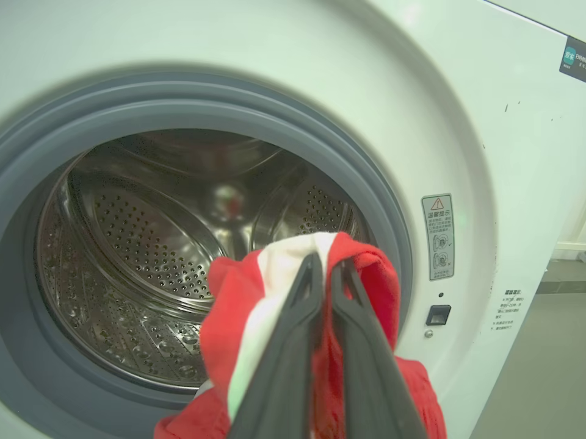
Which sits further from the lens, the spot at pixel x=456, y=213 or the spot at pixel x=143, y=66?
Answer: spot at pixel x=456, y=213
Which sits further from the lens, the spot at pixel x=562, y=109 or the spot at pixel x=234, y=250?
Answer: spot at pixel x=234, y=250
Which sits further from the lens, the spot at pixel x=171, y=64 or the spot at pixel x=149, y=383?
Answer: spot at pixel x=149, y=383
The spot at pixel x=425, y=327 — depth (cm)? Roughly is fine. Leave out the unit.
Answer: 27
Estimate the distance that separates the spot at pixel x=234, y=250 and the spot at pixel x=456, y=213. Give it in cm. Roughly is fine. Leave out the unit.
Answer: 44
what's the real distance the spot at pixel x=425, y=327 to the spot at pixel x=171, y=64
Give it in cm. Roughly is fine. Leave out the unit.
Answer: 29
